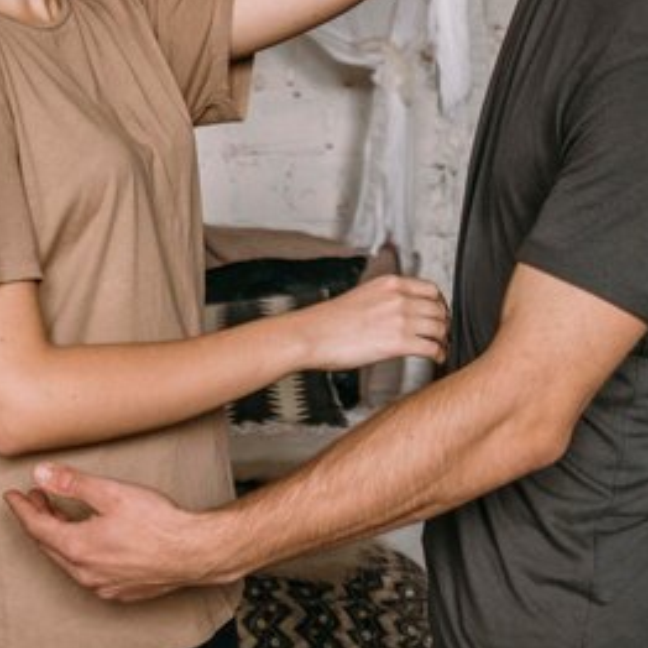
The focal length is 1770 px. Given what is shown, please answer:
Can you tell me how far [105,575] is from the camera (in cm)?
149

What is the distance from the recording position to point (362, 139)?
4719 mm

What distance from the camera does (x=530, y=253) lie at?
1.43 metres

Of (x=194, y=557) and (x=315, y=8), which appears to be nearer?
(x=194, y=557)

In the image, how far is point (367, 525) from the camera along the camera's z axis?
1.51 metres

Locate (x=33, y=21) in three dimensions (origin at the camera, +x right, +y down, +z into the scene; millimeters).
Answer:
(-276, -287, 1657)

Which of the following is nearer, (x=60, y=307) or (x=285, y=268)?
(x=60, y=307)

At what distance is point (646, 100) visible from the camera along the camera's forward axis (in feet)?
4.65

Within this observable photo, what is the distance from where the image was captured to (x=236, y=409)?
3.94 meters

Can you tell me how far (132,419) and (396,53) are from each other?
2846 mm

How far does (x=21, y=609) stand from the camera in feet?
5.16

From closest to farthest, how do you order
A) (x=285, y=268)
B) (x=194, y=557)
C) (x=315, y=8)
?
(x=194, y=557) → (x=315, y=8) → (x=285, y=268)

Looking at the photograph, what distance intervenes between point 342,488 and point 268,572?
1516 mm

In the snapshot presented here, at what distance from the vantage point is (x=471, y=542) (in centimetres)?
164

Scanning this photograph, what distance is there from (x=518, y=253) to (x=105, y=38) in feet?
1.60

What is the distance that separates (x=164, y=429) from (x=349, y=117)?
10.4 ft

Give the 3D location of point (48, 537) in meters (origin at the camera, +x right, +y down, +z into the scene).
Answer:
(-0.23, 0.18, 1.49)

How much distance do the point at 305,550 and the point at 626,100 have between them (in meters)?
0.47

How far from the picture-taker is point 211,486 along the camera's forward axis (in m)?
1.68

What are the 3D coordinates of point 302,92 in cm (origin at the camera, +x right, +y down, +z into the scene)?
(-6, -62, 470)

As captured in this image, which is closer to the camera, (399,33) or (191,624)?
(191,624)

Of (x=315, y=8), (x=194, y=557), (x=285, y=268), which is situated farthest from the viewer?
(x=285, y=268)

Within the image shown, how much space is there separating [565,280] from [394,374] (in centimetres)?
299
